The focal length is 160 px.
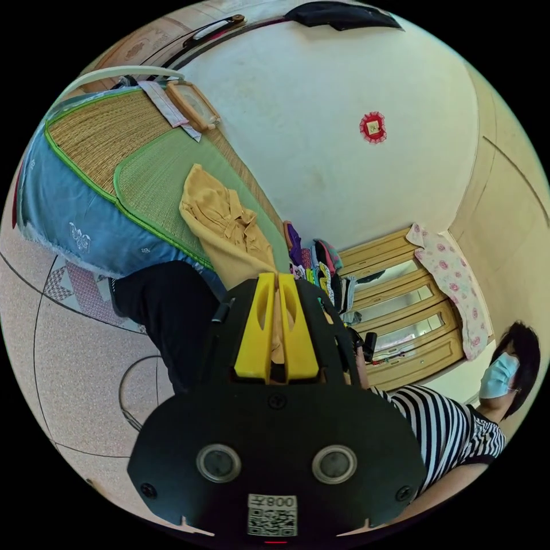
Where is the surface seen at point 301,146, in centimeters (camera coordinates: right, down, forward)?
(19.9, -118.7, 114.8)

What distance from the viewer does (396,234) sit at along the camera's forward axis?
2.243 meters

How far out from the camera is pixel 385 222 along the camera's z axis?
2.094 metres

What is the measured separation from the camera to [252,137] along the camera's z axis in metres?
1.030

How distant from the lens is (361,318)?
213.3 cm

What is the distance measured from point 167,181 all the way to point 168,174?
0.042 metres

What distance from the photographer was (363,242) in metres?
2.511

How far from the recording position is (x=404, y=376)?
57.36 inches

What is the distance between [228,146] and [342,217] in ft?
5.331

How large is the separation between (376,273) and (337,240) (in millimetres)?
802

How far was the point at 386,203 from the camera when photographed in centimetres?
175.9

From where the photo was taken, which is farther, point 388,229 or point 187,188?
point 388,229

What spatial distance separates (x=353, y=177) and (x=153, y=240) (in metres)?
1.889

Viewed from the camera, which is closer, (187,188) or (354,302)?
(187,188)

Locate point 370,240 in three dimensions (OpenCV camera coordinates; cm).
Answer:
(158.9, -67.5, 248.1)

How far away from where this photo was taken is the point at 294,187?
1538 mm

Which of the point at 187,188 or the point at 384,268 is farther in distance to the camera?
the point at 384,268

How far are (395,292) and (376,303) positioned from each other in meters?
0.347

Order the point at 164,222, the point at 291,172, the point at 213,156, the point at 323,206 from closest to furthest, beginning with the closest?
the point at 164,222, the point at 213,156, the point at 291,172, the point at 323,206

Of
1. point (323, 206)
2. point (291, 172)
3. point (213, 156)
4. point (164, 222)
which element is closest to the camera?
point (164, 222)

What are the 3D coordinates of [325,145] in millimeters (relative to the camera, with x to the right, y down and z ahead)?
(424, -1227, 1133)

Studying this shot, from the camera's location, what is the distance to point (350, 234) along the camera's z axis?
7.608 feet

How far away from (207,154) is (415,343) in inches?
113.21
